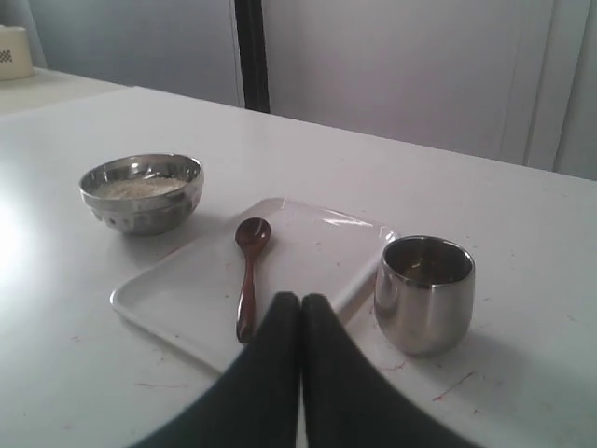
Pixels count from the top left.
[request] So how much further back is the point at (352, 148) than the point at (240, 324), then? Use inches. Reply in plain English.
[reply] That's about 15.6 in.
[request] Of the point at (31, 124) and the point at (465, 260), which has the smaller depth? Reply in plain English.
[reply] The point at (465, 260) is closest.
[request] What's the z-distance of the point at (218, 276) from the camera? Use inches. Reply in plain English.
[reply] The camera is 18.6 in from the point at (218, 276).
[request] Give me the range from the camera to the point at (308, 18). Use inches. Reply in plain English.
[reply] Estimated at 45.1 in.
